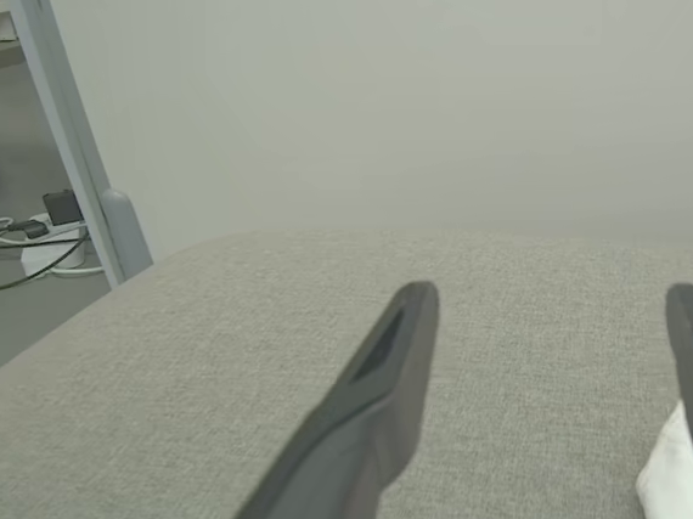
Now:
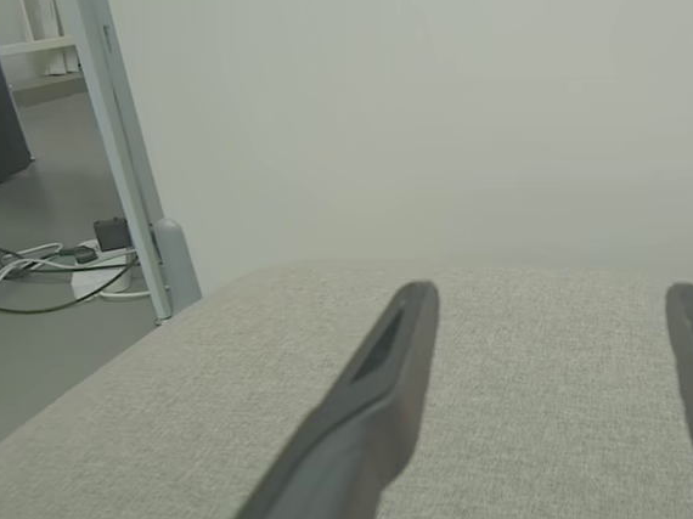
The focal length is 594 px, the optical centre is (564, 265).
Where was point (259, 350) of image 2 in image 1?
[191, 331]
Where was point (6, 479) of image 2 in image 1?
out of view
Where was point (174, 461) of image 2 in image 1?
[85, 460]
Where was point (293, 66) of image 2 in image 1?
[239, 21]
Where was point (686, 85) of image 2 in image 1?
[661, 39]
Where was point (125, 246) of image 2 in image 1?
[77, 219]
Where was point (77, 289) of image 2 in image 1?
[27, 266]
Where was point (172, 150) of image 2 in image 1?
[113, 115]
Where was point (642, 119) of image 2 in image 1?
[615, 76]
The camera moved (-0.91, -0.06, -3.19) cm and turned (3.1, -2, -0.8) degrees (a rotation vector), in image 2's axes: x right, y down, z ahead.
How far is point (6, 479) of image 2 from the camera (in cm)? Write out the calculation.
In image 1: out of view, so can't triangulate
Depth ≈ 27.4 cm
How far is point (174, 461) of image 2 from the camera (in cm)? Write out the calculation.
In image 1: (85, 460)
Lens distortion: too large to triangulate
Depth ≈ 27.5 cm
